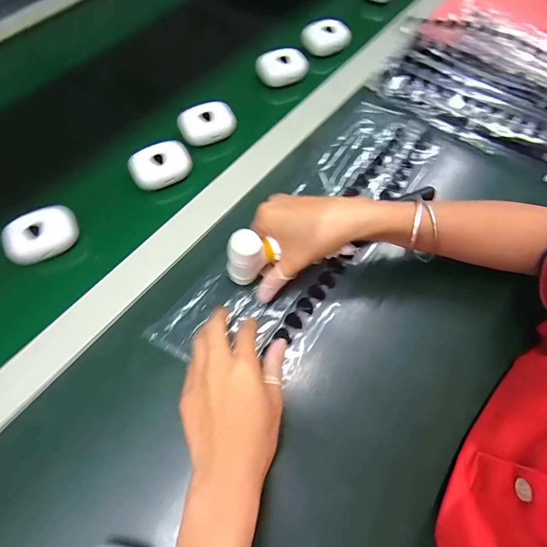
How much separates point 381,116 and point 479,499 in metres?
0.41

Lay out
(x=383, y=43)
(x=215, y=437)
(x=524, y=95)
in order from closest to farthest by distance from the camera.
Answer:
(x=215, y=437)
(x=524, y=95)
(x=383, y=43)

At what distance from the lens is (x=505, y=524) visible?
20.1 centimetres

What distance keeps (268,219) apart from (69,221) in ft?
0.69

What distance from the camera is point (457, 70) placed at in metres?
0.40

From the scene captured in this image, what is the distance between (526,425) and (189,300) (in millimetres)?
278

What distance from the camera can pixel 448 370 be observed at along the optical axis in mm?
310

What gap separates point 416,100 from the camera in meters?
0.43

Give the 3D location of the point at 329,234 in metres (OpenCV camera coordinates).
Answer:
(0.045, -0.031, 0.273)

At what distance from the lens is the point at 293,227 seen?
11.02 inches

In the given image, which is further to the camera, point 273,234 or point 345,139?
point 345,139

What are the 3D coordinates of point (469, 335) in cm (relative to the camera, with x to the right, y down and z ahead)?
(17.8, 5.6, 31.1)

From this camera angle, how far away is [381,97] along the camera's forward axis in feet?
1.45

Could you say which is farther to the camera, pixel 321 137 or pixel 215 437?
pixel 321 137

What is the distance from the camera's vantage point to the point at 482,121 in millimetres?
415

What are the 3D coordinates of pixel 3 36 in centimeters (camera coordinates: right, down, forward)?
(-36.1, -31.7, 47.2)

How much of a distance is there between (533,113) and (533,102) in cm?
1.3

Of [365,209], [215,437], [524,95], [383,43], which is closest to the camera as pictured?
[215,437]

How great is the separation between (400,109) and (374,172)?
108 millimetres

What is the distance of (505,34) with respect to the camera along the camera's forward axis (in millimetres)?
461

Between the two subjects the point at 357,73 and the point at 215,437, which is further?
the point at 357,73

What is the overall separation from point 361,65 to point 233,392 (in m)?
0.45

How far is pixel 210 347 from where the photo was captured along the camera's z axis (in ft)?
0.86
